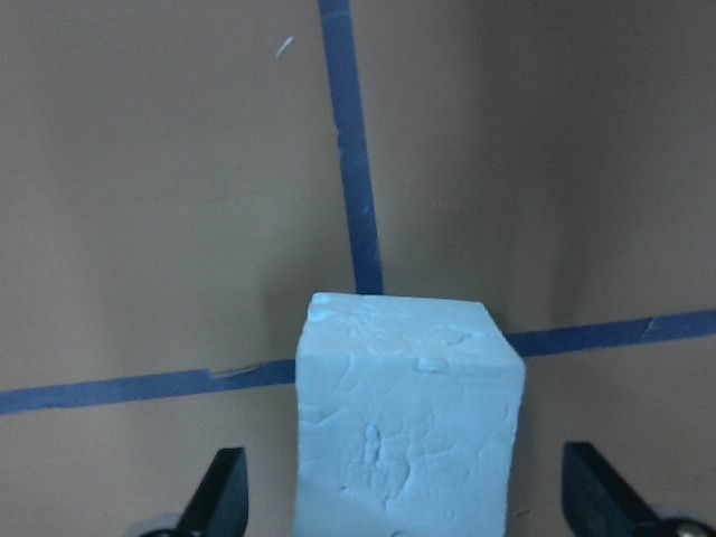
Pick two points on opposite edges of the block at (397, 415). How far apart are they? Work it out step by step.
True size ≈ 5.6 cm
Endpoints: (299, 414), (517, 418)
Apparent size = √((517 − 299)² + (418 − 414)²) = 218 px
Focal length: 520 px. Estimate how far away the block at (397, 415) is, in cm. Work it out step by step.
Distance from the camera = focal length × true size ÷ apparent size = 520 × 5.6 ÷ 218 = 13.4 cm
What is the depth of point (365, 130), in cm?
17.2
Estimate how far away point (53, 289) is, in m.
0.187
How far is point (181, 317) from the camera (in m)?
0.189
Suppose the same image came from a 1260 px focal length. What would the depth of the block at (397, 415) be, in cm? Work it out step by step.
Distance from the camera = focal length × true size ÷ apparent size = 1260 × 5.6 ÷ 218 = 32.4 cm
